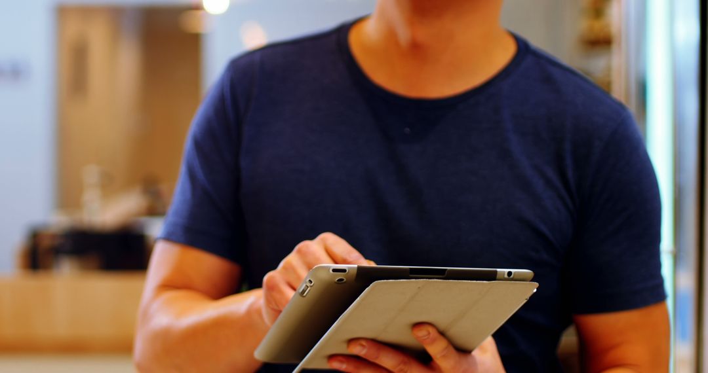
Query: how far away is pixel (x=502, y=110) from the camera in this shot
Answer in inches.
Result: Depth: 47.1 inches.
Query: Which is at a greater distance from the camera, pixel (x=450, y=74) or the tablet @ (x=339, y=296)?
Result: Pixel (x=450, y=74) lies farther out.
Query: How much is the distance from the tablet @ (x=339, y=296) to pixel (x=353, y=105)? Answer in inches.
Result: About 11.1 inches, straight-line.
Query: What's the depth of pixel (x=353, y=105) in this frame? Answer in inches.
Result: Its depth is about 47.6 inches.
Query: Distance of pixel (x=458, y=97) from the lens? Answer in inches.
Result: Around 47.1 inches.
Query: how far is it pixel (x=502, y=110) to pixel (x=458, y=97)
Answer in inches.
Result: 1.8 inches or so.
